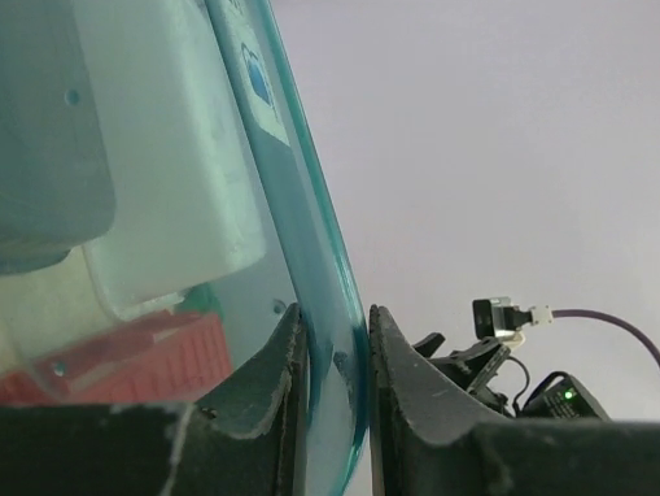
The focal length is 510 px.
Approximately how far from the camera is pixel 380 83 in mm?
826

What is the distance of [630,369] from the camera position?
2.864ft

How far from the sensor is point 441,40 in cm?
82.2

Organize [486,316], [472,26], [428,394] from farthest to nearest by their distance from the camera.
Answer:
[472,26] > [486,316] > [428,394]

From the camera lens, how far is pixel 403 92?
82.9 cm

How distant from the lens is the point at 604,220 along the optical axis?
0.856m

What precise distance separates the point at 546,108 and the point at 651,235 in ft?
0.952

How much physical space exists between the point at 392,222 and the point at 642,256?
17.45 inches

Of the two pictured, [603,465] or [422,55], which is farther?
[422,55]

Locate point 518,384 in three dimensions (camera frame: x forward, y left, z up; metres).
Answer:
(0.796, -0.299, -0.218)

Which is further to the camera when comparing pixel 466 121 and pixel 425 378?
pixel 466 121

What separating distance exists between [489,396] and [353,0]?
65.2 cm

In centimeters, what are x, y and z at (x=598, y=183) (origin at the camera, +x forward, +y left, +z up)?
(85.1, -45.8, 11.0)

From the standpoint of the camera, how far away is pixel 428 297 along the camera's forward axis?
0.865 metres

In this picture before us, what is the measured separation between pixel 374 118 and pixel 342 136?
5.9cm

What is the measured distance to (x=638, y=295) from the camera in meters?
0.870

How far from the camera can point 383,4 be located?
2.669 feet
